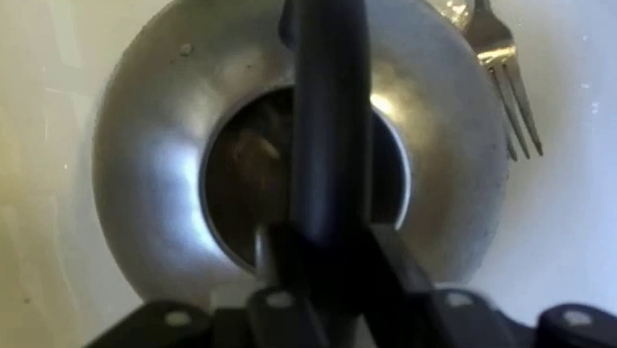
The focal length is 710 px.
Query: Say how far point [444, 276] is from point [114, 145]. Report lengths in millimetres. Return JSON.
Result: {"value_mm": 116}
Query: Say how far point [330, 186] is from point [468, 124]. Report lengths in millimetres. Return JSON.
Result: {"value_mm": 94}
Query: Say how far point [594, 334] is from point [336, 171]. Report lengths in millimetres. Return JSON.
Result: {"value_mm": 58}
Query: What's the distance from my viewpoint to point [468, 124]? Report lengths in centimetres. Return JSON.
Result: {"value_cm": 23.4}
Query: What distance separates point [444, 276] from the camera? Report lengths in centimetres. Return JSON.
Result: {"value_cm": 23.9}
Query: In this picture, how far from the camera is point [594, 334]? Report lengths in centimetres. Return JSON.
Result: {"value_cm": 12.3}
